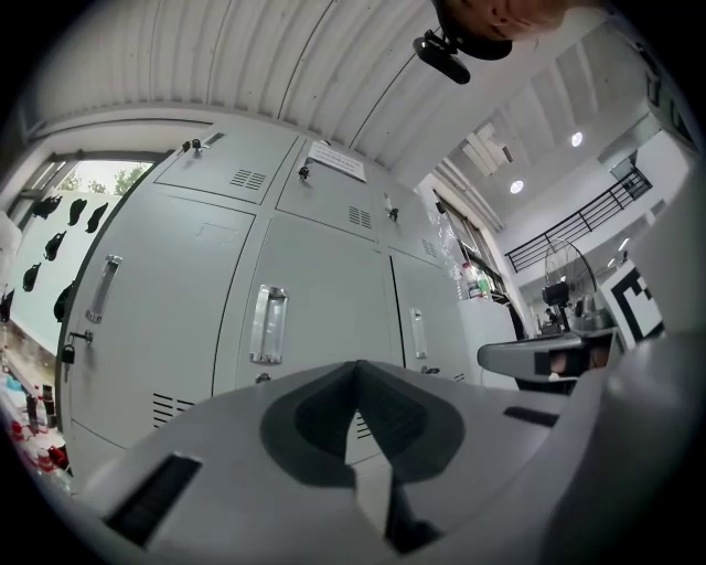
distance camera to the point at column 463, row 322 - 47.8 cm
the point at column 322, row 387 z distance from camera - 7.3 cm
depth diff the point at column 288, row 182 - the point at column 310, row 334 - 11.6 cm
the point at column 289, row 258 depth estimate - 28.0 cm
